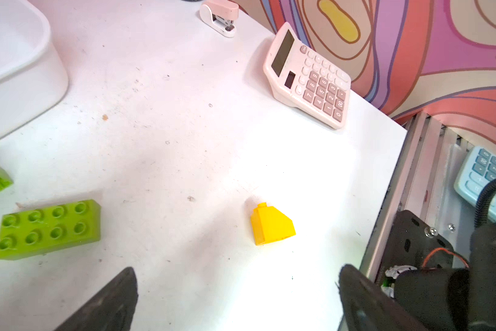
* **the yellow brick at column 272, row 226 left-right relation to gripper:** right
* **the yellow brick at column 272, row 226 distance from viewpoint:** 191 mm
